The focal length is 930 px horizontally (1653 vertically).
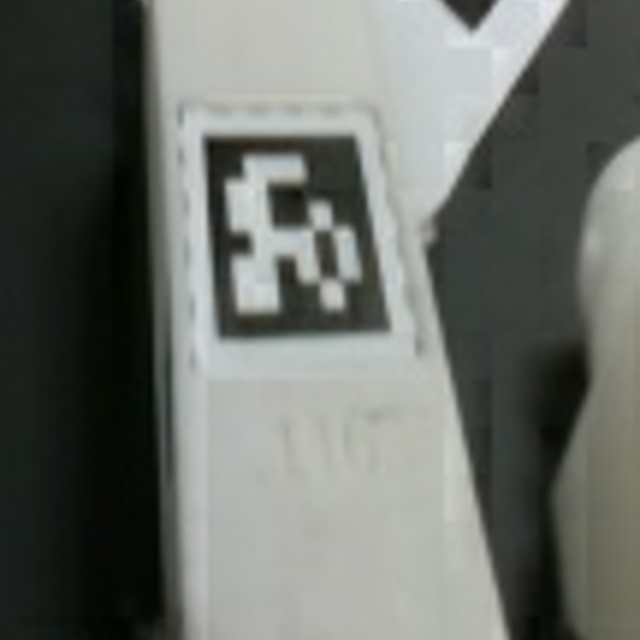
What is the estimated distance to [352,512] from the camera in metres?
0.087

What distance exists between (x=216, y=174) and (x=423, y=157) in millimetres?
78

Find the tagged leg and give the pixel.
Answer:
(281, 240)

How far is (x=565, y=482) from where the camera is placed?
14.1 cm

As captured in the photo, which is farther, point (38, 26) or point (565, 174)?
point (565, 174)

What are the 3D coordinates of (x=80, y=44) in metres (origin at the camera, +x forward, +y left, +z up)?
(0.164, 0.042, 0.027)

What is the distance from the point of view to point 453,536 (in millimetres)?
88

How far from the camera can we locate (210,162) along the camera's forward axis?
104mm

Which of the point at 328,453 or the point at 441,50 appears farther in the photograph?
the point at 441,50

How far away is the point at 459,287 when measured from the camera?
0.531 ft

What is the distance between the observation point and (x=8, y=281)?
0.138 meters

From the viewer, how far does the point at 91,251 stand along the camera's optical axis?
0.145m

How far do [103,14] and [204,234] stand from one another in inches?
3.11

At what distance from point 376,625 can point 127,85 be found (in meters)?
0.097

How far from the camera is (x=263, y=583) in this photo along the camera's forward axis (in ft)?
0.271

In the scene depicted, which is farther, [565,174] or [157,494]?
[565,174]

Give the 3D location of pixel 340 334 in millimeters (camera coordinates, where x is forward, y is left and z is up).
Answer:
(96, -2, -1)

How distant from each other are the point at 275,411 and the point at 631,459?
55 mm
